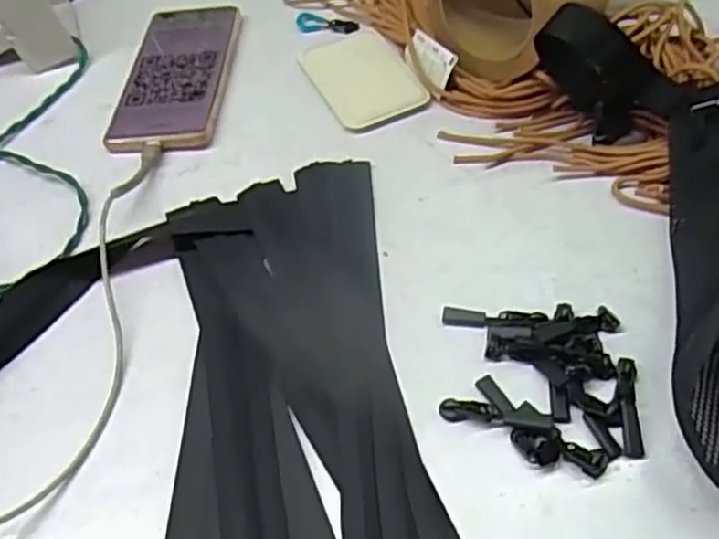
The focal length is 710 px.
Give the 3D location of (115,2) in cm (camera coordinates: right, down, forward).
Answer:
(-21.8, -24.0, 63.9)

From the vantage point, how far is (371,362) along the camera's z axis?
1.250ft

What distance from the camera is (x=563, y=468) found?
0.340m

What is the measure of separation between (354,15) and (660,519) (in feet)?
1.433

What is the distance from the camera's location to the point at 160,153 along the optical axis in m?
0.497

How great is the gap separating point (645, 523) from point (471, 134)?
0.883ft

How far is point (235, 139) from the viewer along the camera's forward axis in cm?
50.9

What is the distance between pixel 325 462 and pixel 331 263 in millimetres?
125

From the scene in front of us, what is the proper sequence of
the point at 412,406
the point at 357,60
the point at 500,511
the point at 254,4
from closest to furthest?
the point at 500,511 < the point at 412,406 < the point at 357,60 < the point at 254,4

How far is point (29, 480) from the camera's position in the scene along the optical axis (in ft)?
1.177

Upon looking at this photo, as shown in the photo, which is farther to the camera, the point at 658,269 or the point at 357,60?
the point at 357,60

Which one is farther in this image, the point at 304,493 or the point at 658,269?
the point at 658,269

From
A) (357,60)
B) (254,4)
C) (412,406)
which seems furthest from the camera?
(254,4)

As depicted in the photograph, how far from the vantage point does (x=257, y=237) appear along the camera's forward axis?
1.445ft

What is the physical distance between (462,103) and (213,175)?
0.182 metres

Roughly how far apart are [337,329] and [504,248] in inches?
4.57

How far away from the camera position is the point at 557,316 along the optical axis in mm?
389

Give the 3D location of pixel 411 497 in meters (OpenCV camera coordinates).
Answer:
(0.025, 0.108, 0.335)

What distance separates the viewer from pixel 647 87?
43.8cm

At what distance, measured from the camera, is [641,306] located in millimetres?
391

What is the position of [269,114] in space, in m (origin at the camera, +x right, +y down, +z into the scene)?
(-0.066, -0.114, 0.521)

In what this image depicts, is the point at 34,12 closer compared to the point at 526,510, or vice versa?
the point at 526,510

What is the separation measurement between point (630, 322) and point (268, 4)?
1.335 ft
